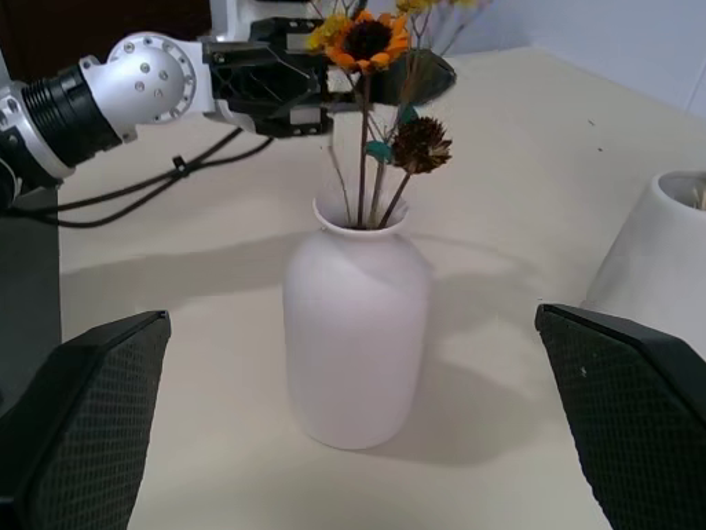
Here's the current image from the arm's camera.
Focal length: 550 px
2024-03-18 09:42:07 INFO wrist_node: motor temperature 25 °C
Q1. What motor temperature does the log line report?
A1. 25 °C

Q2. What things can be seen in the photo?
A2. Robot arm, flowers, white vase, another white container, table, cables, black gripper fingers

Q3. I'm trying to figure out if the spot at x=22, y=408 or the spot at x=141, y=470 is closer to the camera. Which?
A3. the spot at x=22, y=408

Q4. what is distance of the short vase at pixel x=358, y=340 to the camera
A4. 25.6cm

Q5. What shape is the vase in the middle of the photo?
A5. Rounded cylinder with a narrower neck

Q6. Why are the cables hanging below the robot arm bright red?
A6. They aren't red; they're black.

